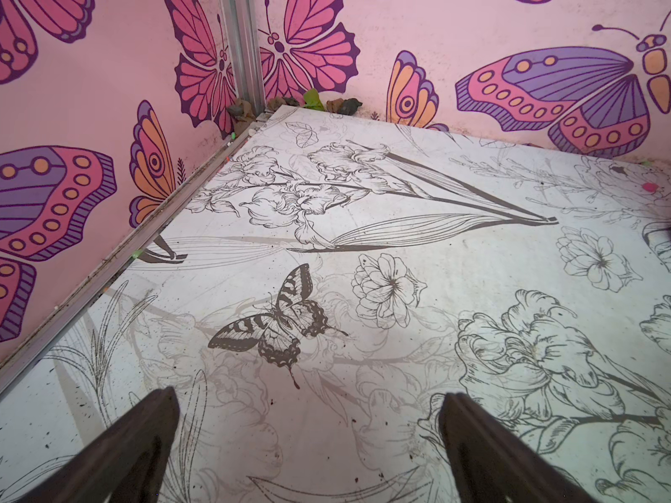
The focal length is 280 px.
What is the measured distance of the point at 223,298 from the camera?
0.669 feet

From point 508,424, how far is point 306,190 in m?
0.228

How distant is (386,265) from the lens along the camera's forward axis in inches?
9.08

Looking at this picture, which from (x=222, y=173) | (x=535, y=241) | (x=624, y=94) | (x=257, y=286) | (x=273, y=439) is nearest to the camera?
(x=273, y=439)

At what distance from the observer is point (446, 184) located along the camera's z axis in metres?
0.304

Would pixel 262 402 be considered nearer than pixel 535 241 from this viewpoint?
Yes

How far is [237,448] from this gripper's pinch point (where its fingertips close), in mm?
85

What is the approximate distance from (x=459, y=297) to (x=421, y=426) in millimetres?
92

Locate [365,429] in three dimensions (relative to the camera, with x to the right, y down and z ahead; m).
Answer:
(0.016, 0.092, 0.160)

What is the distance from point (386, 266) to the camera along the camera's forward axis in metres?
0.231

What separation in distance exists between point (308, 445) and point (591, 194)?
345mm

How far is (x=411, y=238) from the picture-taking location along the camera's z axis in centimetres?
25.2

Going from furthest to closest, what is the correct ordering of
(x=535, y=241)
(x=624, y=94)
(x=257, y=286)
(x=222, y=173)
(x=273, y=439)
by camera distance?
(x=624, y=94)
(x=222, y=173)
(x=535, y=241)
(x=257, y=286)
(x=273, y=439)

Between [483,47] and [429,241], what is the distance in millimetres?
253

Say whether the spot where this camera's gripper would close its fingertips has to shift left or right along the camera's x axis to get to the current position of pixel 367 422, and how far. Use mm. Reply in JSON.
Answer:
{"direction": "right", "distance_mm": 26}

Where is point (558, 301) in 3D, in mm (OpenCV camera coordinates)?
(161, 34, 222)

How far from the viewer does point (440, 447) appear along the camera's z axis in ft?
0.518

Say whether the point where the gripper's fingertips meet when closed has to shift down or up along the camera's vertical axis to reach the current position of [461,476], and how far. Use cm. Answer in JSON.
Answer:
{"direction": "down", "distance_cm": 1.8}

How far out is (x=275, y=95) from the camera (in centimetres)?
44.6

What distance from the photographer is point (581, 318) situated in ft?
0.702

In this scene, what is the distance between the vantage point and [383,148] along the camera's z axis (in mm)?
345

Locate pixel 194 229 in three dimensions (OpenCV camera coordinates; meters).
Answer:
(-0.129, -0.019, 0.246)

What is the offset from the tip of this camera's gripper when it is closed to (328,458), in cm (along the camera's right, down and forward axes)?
(0.4, 5.3, 5.4)

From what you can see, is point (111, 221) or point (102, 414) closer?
point (102, 414)

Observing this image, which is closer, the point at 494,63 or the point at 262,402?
the point at 262,402

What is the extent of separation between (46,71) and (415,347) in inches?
12.91

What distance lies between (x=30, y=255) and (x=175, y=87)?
0.716 ft
